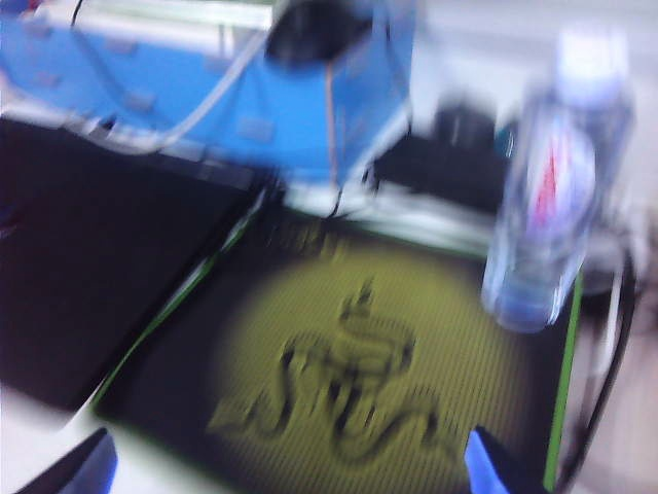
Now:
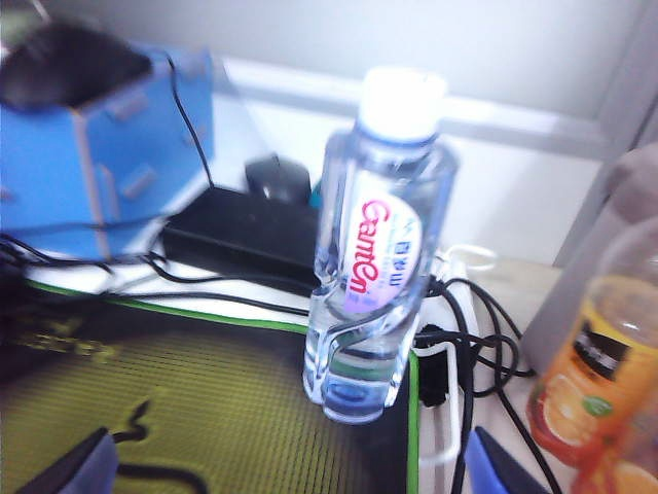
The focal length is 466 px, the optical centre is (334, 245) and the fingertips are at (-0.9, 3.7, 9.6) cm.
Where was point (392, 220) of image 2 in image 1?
[573, 171]
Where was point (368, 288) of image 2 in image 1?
[546, 226]
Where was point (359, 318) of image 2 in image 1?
[534, 250]
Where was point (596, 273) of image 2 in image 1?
out of view
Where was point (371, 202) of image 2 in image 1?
[556, 154]
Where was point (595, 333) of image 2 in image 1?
out of view
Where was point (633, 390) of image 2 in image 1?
out of view
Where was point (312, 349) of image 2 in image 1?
[490, 273]
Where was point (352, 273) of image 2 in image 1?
[534, 213]
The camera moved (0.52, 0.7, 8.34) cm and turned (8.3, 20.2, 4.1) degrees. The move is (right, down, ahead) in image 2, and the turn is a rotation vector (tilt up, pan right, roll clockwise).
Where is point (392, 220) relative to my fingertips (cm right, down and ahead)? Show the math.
Match in image 1: (573, 171)
Lens distortion: small, but the point shifts too little to triangulate reliably
Depth ≈ 18.2 cm
Right of the camera = (x − centre x) × depth ÷ focal length = (392 − 334) × 18.2 ÷ 466 = 2.3 cm
Down from the camera = (y − centre y) × depth ÷ focal length = (220 − 245) × 18.2 ÷ 466 = -1.0 cm
Offset = (right, down, depth) − fingertips = (2.3, -1.0, 18.2) − (-0.9, 3.7, 9.6) = (3.2, -4.7, 8.6) cm
Is that point where the fingertips would close? no
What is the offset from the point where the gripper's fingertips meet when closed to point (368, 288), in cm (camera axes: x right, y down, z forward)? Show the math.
Match in image 1: (546, 226)
Lens distortion: small
With the camera's turn undone = (546, 226) rotated by (-8.3, -20.2, -4.1) degrees = (370, 285)
Disparity in y = 285 − 288 = -3 px, too small to triangulate
Depth ≈ 20.3 cm
Right of the camera = (x − centre x) × depth ÷ focal length = (368 − 334) × 20.3 ÷ 466 = 1.5 cm
Down from the camera = (y − centre y) × depth ÷ focal length = (288 − 245) × 20.3 ÷ 466 = 1.9 cm
Offset = (right, down, depth) − fingertips = (1.5, 1.9, 20.3) − (-0.9, 3.7, 9.6) = (2.4, -1.8, 10.7) cm
Is that point where the fingertips would close? no
